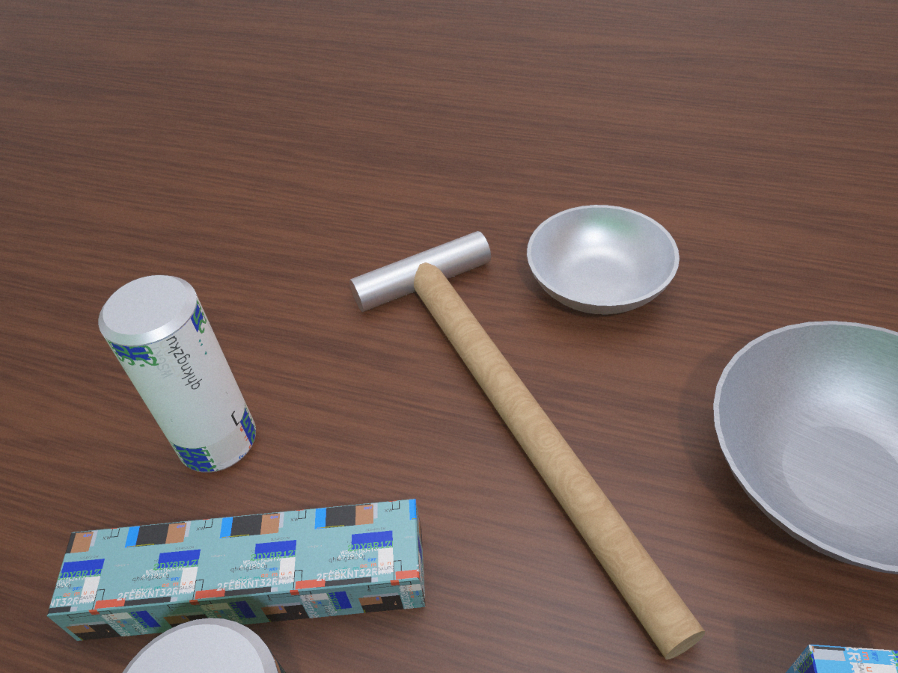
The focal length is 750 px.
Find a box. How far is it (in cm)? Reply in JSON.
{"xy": [241, 570], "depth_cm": 40.1}
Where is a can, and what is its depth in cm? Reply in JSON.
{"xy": [179, 370], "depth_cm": 41.2}
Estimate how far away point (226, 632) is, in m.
0.29
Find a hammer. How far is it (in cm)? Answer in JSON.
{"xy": [536, 434], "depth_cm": 46.2}
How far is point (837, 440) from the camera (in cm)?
46.8
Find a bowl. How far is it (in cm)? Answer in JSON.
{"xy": [602, 258], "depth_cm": 59.3}
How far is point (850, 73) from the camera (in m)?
0.76
